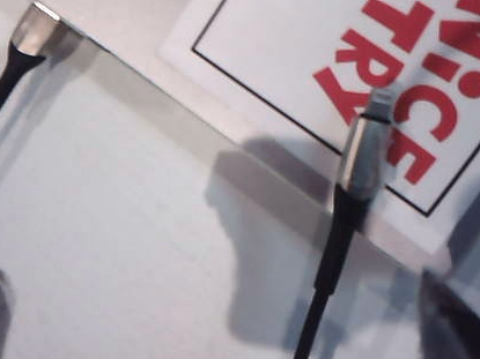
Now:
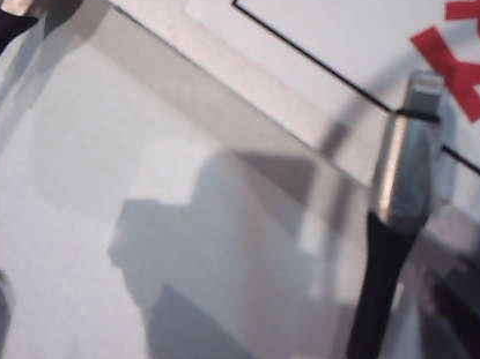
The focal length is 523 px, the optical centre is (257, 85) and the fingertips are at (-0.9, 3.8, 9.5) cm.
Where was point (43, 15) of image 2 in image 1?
[49, 54]
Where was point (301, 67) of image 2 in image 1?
[239, 94]
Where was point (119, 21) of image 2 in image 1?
[109, 59]
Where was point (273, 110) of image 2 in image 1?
[221, 125]
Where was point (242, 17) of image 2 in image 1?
[198, 59]
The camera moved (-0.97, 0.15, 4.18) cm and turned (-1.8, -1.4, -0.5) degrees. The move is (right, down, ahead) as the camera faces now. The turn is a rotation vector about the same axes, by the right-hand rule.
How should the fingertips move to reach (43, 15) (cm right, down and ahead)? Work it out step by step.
Same point in image 1: (49, 54)
Lens distortion: small
Corrected for the turn = (49, 54) rotated by (1.8, 1.4, 0.5) degrees = (64, 36)
Disparity in x = 64 - 43 = 21 px
Pixels from centre = 64 - 257 = -193 px
Depth = (focal length * move right - pixels from centre * move ahead) / disparity = (523 * (-0.97) - (-193) * 4.18) / 21 = (-507.31 - (-806.74)) / 21 = 299.43 / 21 = 14.3 cm
Right of the camera = (x - centre x) * depth / focal length = (43 - 257) * 14.3 / 523 = -5.9 cm
Down from the camera = (y - centre y) * depth / focal length = (15 - 85) * 14.3 / 523 = -1.9 cm
Offset = (right, down, depth) - fingertips = (-5.9, -1.9, 14.3) - (-0.9, 3.8, 9.5) = (-5.0, -5.7, 4.8) cm
Is that point where the fingertips would close? no
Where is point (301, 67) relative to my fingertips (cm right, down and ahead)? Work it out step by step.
Same point in image 1: (239, 94)
Lens distortion: small
Corrected for the turn = (239, 94) rotated by (1.8, 1.4, 0.5) degrees = (252, 77)
Disparity in x = 252 - 301 = -49 px
Pixels from centre = 252 - 257 = -5 px
Depth = (focal length * move right - pixels from centre * move ahead) / disparity = (523 * (-0.97) - (-5) * 4.18) / (-49) = (-507.31 - (-20.9)) / (-49) = -486.41 / (-49) = 9.9 cm
Right of the camera = (x - centre x) * depth / focal length = (301 - 257) * 9.9 / 523 = 0.8 cm
Down from the camera = (y - centre y) * depth / focal length = (67 - 85) * 9.9 / 523 = -0.3 cm
Offset = (right, down, depth) - fingertips = (0.8, -0.3, 9.9) - (-0.9, 3.8, 9.5) = (1.7, -4.1, 0.4) cm
Is that point where the fingertips would close? no
